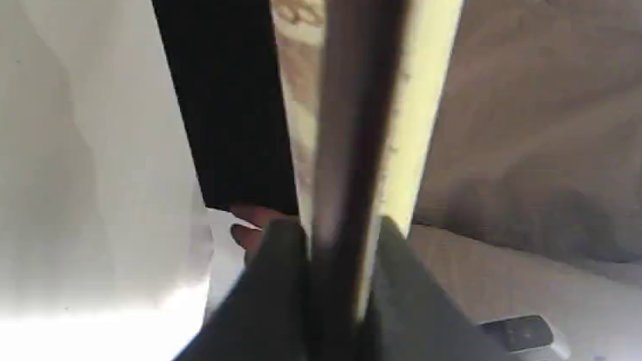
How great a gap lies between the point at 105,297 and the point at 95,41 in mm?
159

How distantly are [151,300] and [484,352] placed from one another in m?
0.532

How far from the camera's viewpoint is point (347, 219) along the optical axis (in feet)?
0.318

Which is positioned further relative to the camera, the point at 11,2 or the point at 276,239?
the point at 11,2

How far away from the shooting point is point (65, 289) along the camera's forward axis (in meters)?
0.418

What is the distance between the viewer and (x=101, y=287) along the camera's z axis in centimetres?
47.7

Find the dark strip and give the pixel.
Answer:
(337, 238)

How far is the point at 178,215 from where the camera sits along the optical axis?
2.184 feet

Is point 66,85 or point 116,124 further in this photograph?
point 116,124

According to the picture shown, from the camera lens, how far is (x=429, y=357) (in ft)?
0.263

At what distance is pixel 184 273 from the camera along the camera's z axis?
69.8cm

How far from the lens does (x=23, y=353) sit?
1.215ft

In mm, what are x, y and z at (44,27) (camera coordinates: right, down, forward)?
(-131, -72, 359)

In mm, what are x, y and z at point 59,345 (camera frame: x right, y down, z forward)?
(-136, 84, 415)

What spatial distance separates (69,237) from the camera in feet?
1.370

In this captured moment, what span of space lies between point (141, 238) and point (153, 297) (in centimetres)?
6.1

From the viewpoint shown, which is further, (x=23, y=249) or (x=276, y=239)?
(x=23, y=249)

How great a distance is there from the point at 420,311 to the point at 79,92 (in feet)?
1.178
